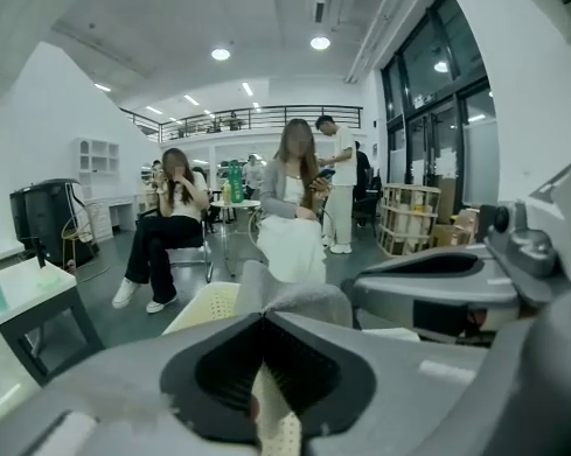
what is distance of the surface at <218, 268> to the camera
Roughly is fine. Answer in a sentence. I'd say 1.7 m.
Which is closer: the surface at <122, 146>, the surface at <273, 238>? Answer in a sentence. The surface at <273, 238> sits closer.
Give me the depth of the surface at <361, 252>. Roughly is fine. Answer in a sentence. Its depth is about 2.2 m.
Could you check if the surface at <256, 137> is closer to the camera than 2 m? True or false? false
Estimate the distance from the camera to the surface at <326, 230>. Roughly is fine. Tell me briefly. 2.4 m, roughly.
